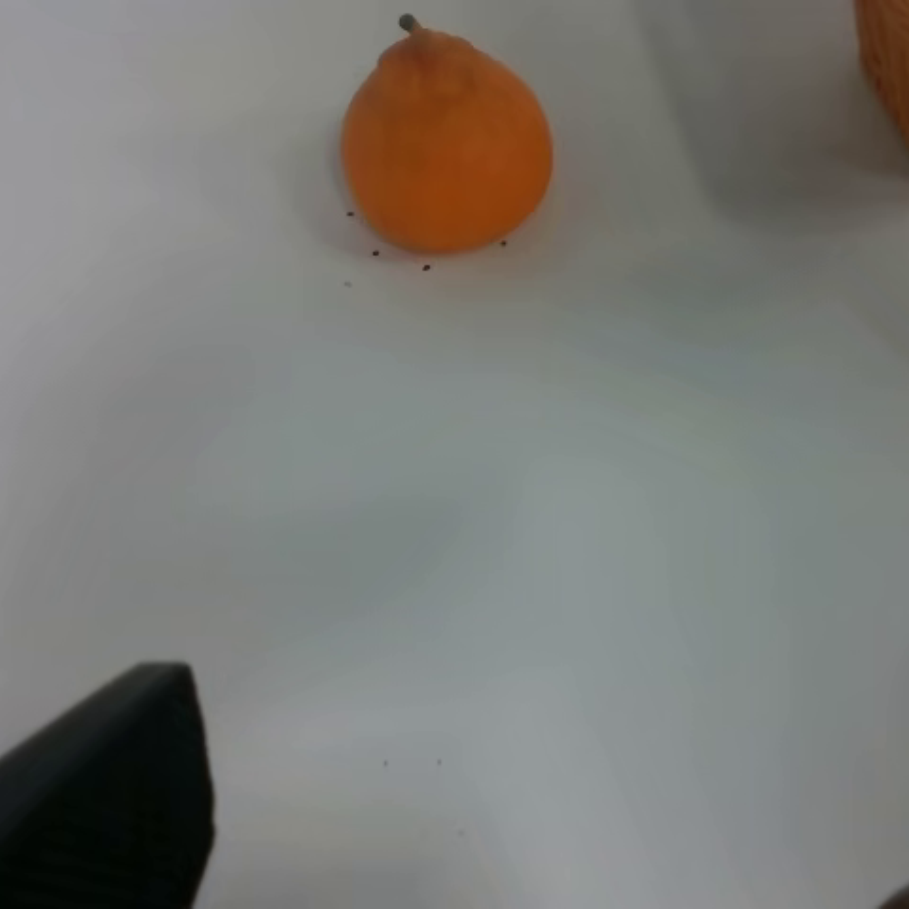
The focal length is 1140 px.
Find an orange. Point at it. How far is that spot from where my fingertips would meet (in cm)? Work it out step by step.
Where the fingertips would meet: at (636, 741), depth ≈ 12.4 cm
Orange: at (445, 144), depth ≈ 42.4 cm
Forward = object depth - fingertip depth = 42.4 - 12.4 = 30.0 cm
Right of the fingertips ≈ -6.2 cm
Down from the fingertips ≈ -14.7 cm
Distance = sqrt(forward^2 + right^2 + down^2) = sqrt(30.0^2 + (-6.2)^2 + (-14.7)^2) = 34.0 cm
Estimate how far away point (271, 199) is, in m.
0.50
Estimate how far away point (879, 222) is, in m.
0.47
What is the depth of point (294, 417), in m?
0.43
